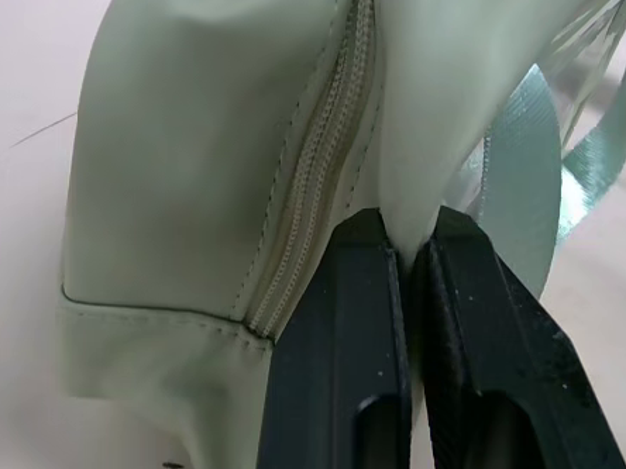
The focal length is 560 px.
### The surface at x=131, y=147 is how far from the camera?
Approx. 10.7 centimetres

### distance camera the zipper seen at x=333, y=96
Approx. 9.9 centimetres

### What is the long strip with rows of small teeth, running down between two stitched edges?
It is a zipper.

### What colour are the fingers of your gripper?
Your gripper's fingers are black.

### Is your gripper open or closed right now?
Mostly closed, pinching some material

